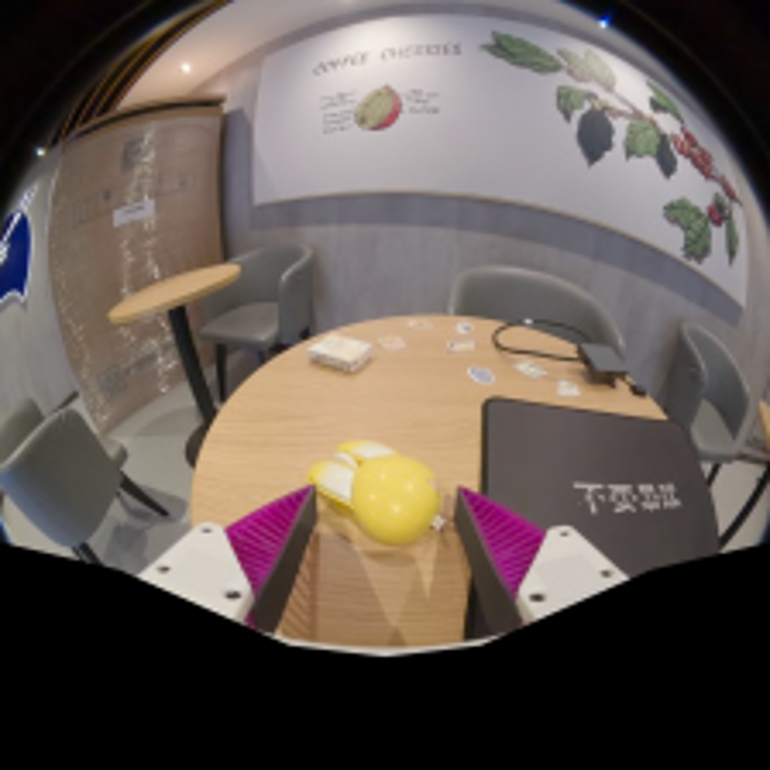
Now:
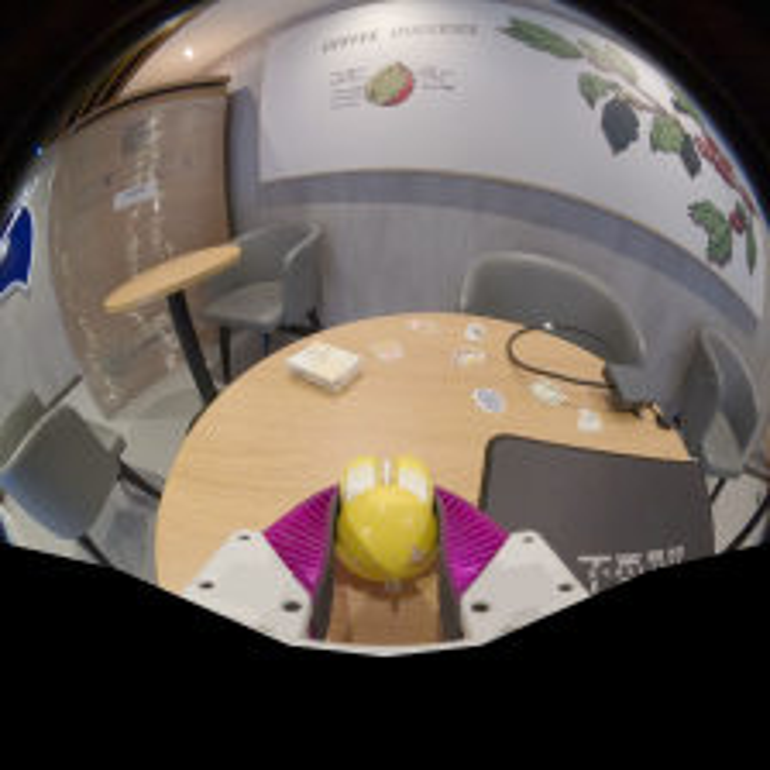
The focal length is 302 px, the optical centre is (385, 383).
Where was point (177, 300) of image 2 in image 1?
[178, 315]
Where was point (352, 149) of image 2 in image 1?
[342, 173]
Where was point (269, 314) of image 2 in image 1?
[266, 332]
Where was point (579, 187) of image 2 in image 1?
[556, 200]
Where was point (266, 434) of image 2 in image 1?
[295, 405]
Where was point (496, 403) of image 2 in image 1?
[487, 377]
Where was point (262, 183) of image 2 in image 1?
[256, 206]
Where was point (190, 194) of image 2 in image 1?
[186, 215]
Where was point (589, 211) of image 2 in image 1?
[566, 222]
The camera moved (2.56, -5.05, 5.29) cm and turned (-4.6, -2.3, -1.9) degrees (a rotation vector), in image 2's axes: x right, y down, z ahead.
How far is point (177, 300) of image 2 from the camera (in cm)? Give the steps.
Same point in image 1: (178, 315)
Lens distortion: too large to triangulate
Depth by eye ≈ 85.5 cm
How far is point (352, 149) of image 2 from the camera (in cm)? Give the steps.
Same point in image 1: (342, 173)
Lens distortion: too large to triangulate
Depth by eye ≈ 105.0 cm
